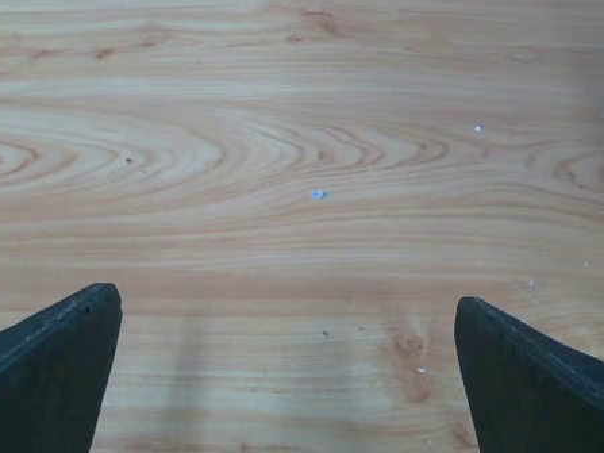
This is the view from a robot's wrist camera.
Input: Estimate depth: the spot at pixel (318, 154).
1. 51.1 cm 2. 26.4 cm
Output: 2
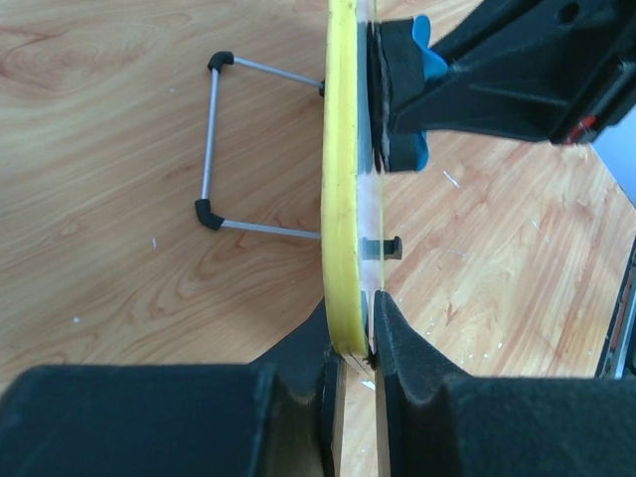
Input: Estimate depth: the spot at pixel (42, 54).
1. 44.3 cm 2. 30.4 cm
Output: 2
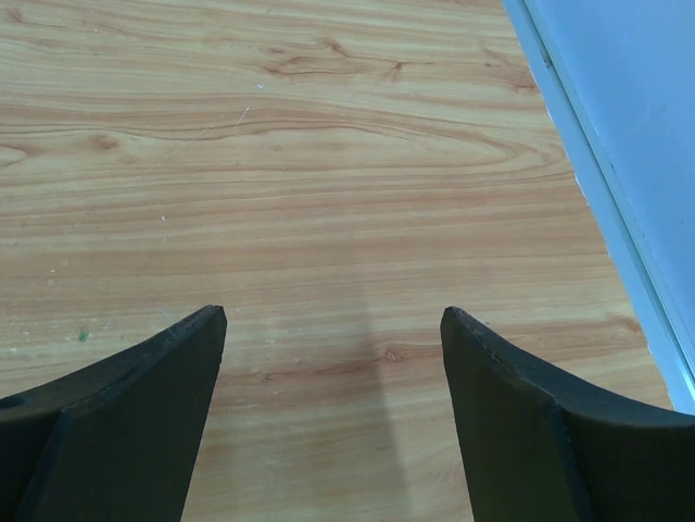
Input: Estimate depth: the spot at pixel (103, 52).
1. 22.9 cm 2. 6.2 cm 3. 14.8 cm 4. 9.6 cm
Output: 1
